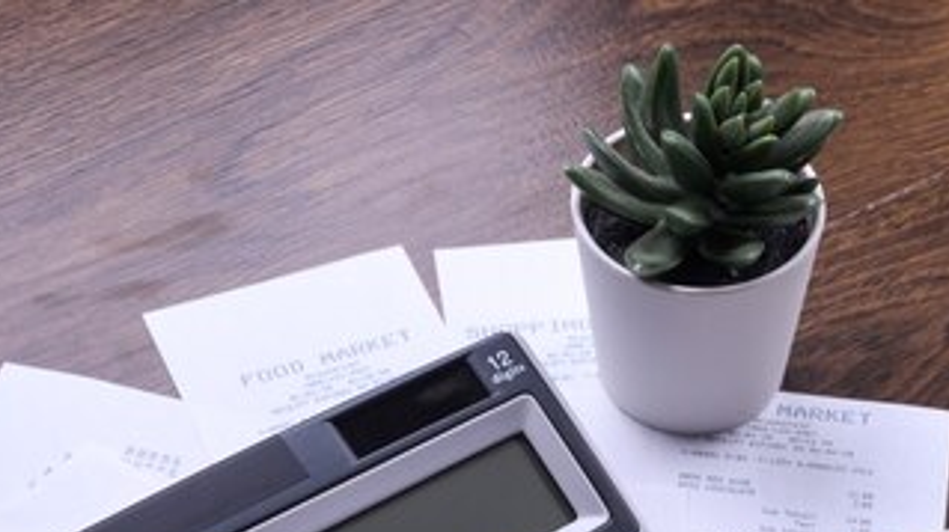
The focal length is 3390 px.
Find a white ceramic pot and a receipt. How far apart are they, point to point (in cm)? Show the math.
White ceramic pot: at (691, 337), depth ≈ 83.8 cm
Receipt: at (757, 509), depth ≈ 86.9 cm
Difference in the image plane ≈ 4.4 cm
Depth difference = 86.9 − 83.8 = 3.1 cm
Straight-line distance = √(difference in the image plane² + depth difference²) = √(4.4² + 3.1²) = 5.4 cm
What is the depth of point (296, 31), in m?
0.915
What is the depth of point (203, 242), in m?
0.882
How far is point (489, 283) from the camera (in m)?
0.890
